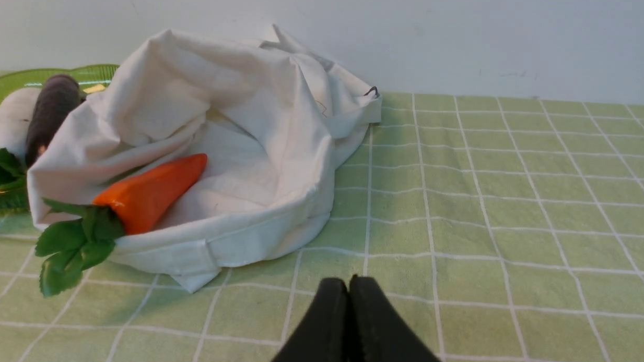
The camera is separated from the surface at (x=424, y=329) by 29.0 centimetres.
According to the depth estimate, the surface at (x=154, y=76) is 37.6 centimetres from the camera.
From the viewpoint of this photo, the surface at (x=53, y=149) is 31.2 centimetres away.
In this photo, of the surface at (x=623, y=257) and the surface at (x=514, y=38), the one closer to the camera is the surface at (x=623, y=257).
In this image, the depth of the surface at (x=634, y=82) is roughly 53.4 centimetres.
